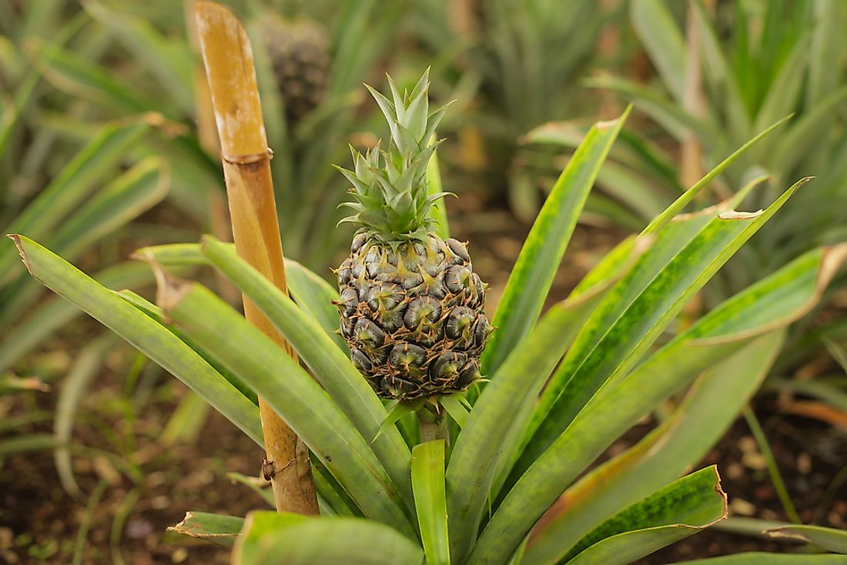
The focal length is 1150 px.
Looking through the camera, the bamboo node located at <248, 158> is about 71.6 centimeters away.
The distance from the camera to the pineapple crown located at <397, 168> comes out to 71.7 centimeters.
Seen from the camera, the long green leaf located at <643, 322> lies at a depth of 77.7 centimeters.
